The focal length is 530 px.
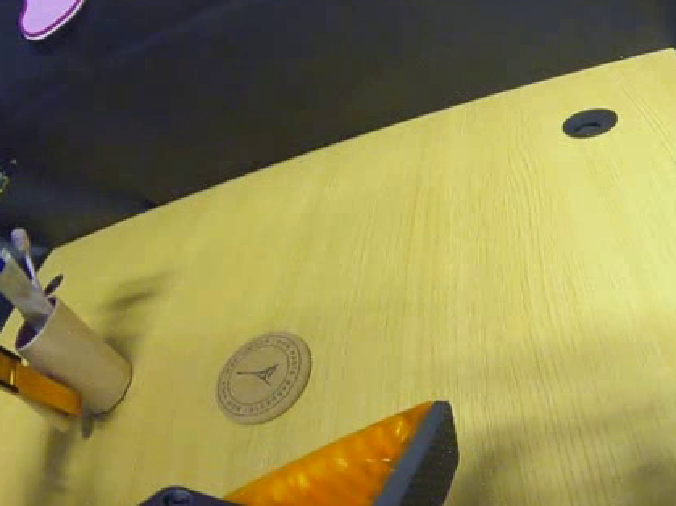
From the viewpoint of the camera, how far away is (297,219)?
54.3 centimetres

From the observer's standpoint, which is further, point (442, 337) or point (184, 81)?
point (184, 81)

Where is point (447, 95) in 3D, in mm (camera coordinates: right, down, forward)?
(120, -205, 565)

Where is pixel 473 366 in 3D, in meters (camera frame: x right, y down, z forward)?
(0.075, 0.077, 0.294)

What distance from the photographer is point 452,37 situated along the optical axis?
0.50m

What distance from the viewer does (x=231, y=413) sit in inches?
14.38

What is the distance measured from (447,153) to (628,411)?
35.2 cm

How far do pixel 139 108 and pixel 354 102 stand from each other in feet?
0.95

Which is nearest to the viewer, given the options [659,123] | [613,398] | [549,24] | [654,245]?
[613,398]

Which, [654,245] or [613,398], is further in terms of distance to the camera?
[654,245]

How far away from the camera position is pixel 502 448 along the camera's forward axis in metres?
0.24

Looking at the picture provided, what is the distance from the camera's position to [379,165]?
55.0 centimetres

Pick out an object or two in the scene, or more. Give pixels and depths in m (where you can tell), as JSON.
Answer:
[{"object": "cup", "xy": [75, 356]}, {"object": "round brown coaster", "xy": [263, 379], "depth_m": 0.378}, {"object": "light wooden desktop", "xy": [559, 286], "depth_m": 0.305}]

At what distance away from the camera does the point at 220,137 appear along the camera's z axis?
2.166ft

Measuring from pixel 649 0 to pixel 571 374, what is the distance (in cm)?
45.6

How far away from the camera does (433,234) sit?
412mm

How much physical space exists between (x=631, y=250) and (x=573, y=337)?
8.2 cm

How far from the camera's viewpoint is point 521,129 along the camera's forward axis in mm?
470
